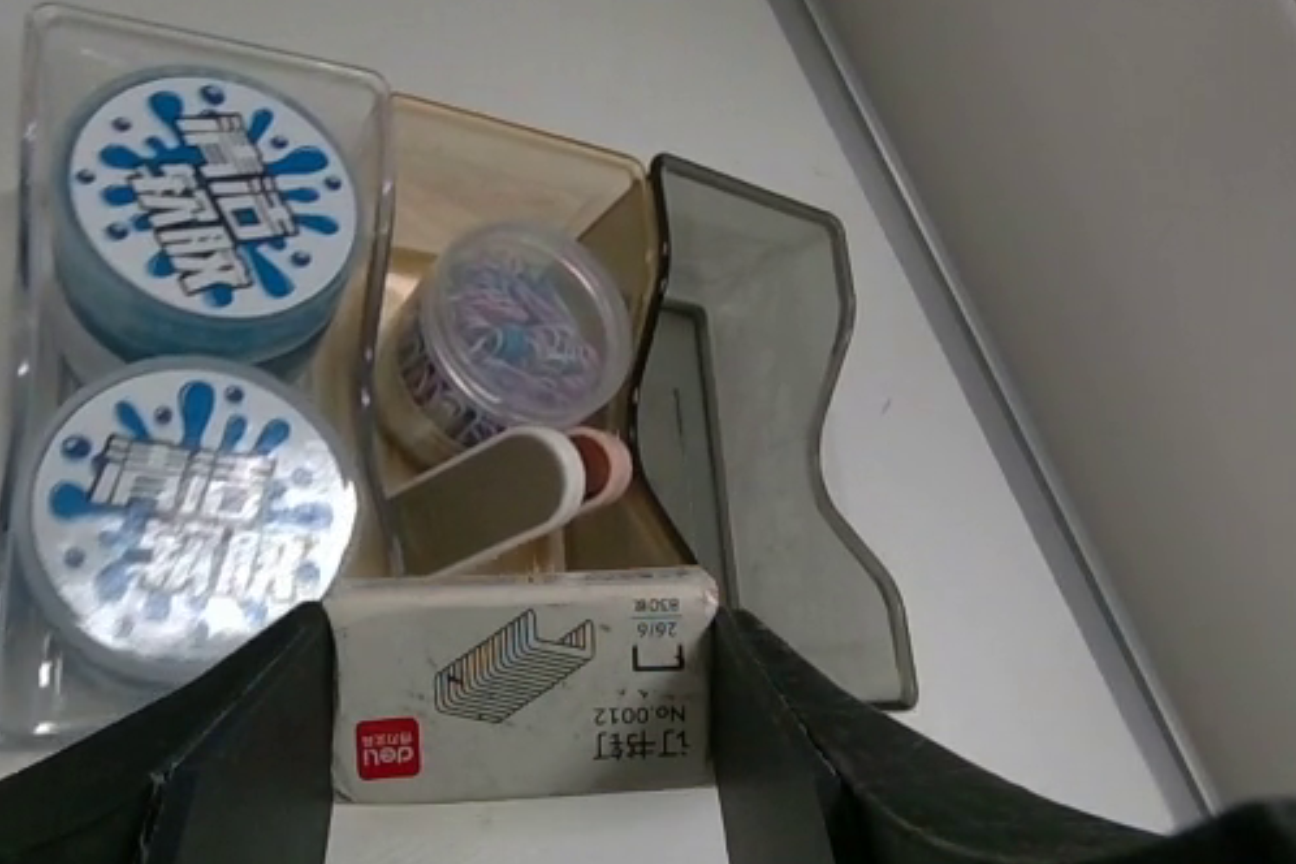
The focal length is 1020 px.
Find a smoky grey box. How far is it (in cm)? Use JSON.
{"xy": [769, 399], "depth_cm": 35.0}
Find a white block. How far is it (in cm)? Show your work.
Pixel: (521, 719)
Opposite edges: (520, 580), (529, 798)
Size in pixels = √((529 - 520)² + (798 - 580)²) = 218 px
Actual size ≈ 3.2 cm
Depth = focal length · actual size / size in pixels = 1020 · 3.2 / 218 = 15.0 cm
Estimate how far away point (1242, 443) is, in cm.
43.1
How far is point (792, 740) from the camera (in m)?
0.094
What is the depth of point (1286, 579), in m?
0.437
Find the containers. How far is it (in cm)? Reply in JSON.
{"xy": [378, 297], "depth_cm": 24.4}
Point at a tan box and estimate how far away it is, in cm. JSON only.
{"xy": [511, 141], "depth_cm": 27.5}
